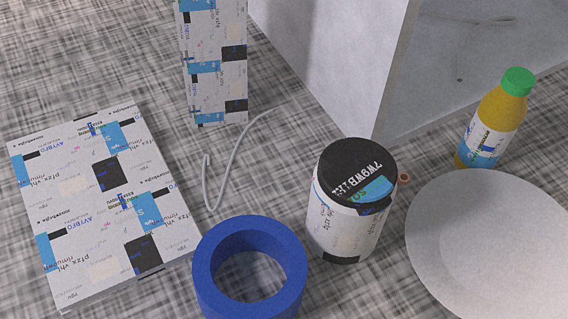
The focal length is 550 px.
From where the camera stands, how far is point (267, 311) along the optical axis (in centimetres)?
49.5

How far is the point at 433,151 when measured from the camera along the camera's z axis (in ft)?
2.202

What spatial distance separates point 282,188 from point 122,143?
0.638ft

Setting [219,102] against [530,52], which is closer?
[219,102]

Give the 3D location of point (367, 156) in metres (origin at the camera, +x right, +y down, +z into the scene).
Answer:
(0.077, -0.003, 0.503)

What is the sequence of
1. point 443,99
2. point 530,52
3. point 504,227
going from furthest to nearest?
1. point 530,52
2. point 443,99
3. point 504,227

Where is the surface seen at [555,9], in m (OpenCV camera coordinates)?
(0.405, -0.224, 0.817)

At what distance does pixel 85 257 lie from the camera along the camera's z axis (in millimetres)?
554

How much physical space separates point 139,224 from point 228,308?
0.148 metres

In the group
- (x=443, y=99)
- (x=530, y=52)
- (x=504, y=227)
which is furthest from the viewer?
(x=530, y=52)

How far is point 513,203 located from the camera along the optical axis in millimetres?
620

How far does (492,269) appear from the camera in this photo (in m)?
0.577

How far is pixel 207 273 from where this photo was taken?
51.4 cm

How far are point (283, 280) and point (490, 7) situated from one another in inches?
20.83

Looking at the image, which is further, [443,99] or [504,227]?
[443,99]

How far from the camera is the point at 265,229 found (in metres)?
0.544

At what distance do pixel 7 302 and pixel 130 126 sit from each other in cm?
23.2

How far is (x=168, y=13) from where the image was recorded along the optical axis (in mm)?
800

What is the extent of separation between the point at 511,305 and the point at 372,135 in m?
0.228

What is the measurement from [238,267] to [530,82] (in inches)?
13.73

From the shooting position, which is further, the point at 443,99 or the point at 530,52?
the point at 530,52

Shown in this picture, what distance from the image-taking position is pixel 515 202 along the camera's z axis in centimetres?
62.0

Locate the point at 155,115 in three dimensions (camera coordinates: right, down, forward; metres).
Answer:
(-0.161, -0.055, 0.686)
